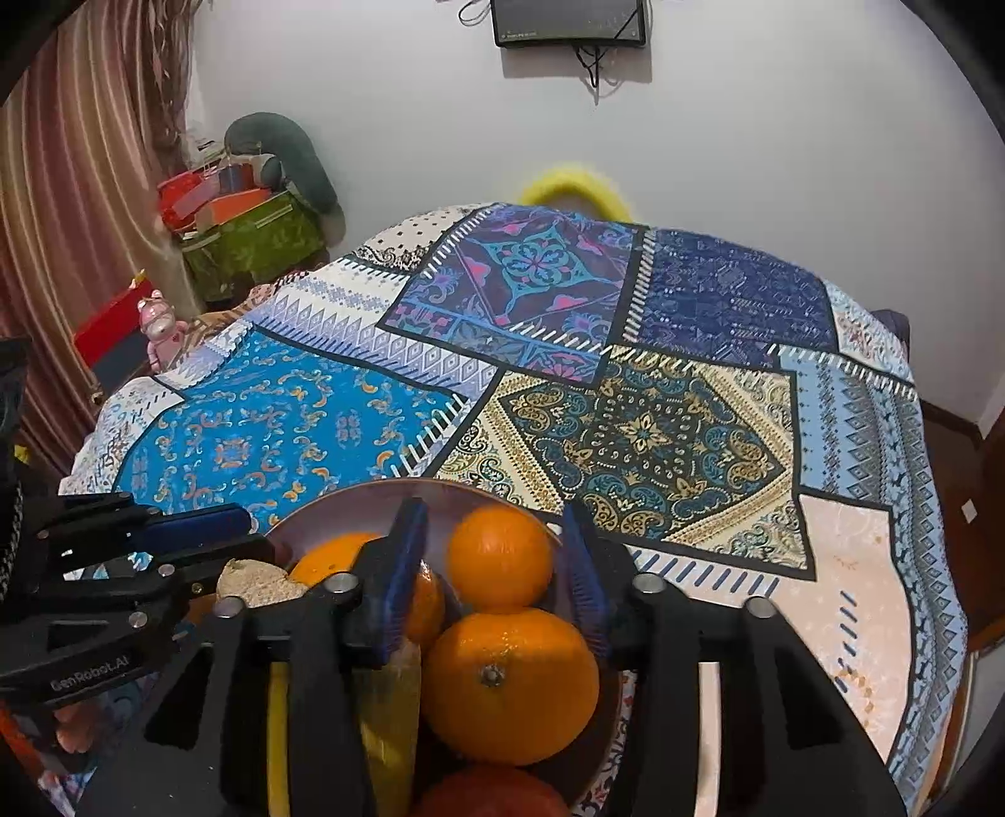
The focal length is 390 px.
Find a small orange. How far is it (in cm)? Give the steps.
Pixel: (499, 547)
Opposite edges: (446, 558), (553, 558)
Size in the image = 553 - 446 = 107 px
Physical size ≈ 4.1 cm
Distance = focal length * physical size / size in the image = 390 * 4.1 / 107 = 14.9 cm
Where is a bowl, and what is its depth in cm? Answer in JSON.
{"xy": [376, 489], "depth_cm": 20.0}
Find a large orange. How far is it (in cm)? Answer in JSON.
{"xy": [509, 673], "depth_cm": 10.3}
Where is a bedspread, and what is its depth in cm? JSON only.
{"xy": [282, 433], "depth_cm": 25.6}
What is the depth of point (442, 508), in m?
0.191
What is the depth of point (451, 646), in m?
0.115
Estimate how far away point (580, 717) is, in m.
0.098
